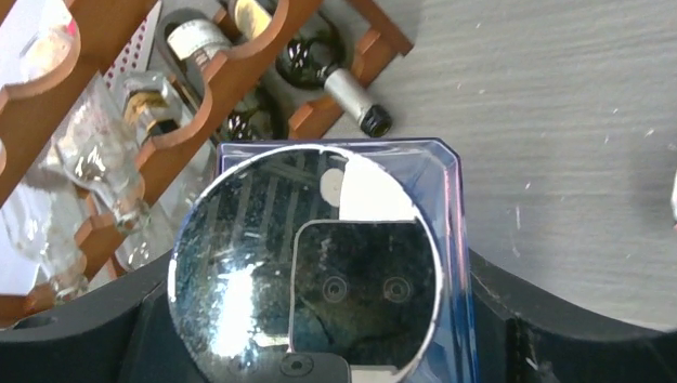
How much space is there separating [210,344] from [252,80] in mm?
321

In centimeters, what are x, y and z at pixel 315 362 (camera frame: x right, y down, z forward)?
(-0.4, 2.9, 8.0)

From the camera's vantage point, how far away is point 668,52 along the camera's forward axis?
0.324m

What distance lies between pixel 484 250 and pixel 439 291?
0.298 meters

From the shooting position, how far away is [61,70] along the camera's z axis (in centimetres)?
29.7

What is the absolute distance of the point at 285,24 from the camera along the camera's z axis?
0.353 meters

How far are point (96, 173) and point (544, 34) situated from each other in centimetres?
38.9

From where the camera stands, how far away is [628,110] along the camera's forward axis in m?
0.330

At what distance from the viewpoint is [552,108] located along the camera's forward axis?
1.177ft

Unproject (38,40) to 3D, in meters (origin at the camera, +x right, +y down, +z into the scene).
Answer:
(-0.312, -0.157, 0.473)

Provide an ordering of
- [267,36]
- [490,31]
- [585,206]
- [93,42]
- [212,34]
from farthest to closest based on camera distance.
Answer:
[212,34] → [490,31] → [267,36] → [585,206] → [93,42]

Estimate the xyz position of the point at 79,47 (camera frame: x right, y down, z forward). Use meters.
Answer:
(-0.163, -0.091, 0.287)

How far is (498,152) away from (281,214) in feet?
1.049

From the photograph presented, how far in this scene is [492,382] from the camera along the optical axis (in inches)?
3.39

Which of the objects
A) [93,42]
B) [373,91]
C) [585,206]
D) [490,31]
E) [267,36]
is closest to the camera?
[93,42]

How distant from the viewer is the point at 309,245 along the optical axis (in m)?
0.087

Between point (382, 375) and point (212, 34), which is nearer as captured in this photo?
point (382, 375)

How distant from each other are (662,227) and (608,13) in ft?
0.543

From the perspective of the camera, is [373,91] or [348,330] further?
[373,91]

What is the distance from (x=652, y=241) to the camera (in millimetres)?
306

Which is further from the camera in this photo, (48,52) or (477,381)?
(48,52)

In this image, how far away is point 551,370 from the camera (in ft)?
0.204
